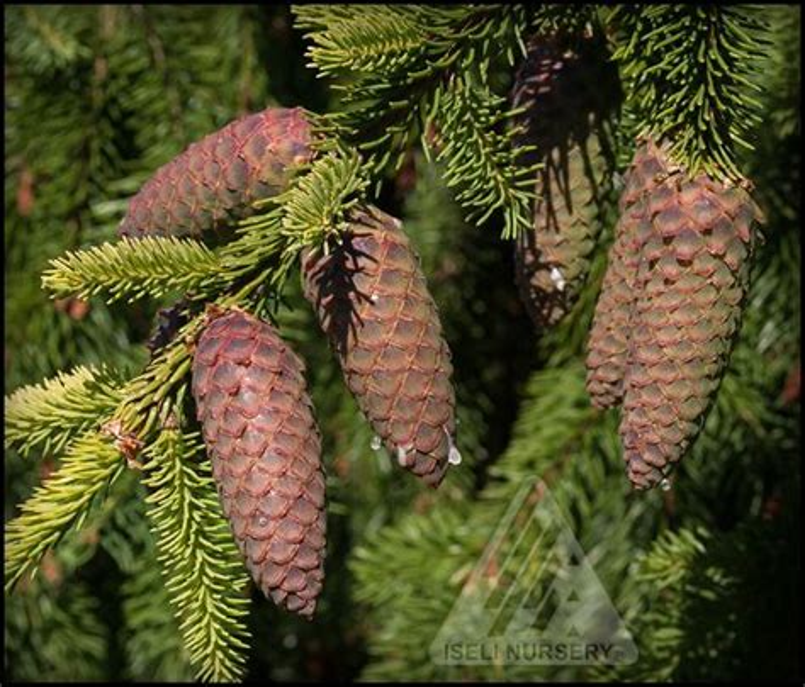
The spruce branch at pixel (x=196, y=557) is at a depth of 72 centimeters.
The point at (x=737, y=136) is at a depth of 72 centimeters.
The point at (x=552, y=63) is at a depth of 76 centimeters.
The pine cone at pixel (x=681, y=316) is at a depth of 69 centimeters.
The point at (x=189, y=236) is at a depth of 74 centimeters.
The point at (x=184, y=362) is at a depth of 72 centimeters.
